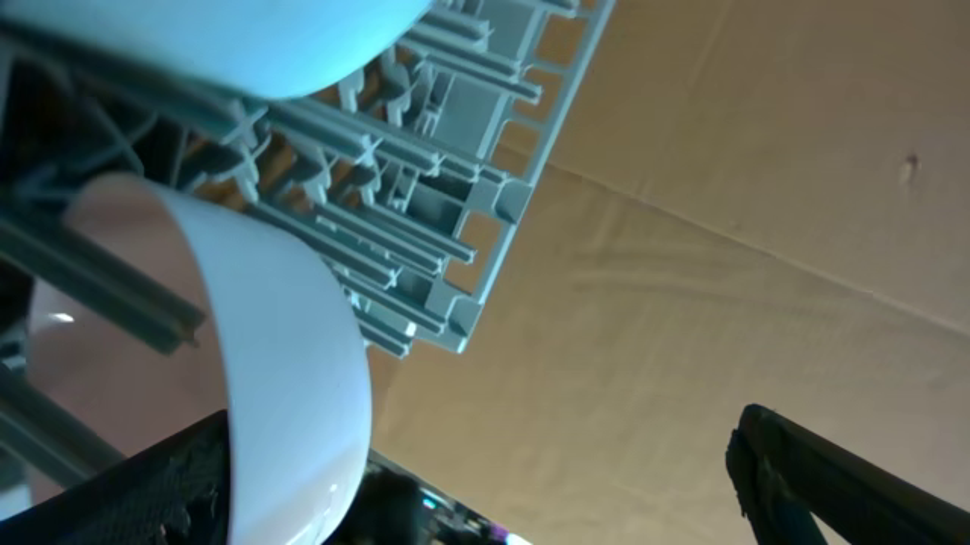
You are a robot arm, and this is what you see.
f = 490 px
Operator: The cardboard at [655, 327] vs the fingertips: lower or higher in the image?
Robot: higher
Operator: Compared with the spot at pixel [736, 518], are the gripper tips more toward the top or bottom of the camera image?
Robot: top
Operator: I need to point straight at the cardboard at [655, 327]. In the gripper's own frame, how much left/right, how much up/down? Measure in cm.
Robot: right 17.3 and down 18.6
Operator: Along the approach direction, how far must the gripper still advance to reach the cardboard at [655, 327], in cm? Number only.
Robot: 35.5
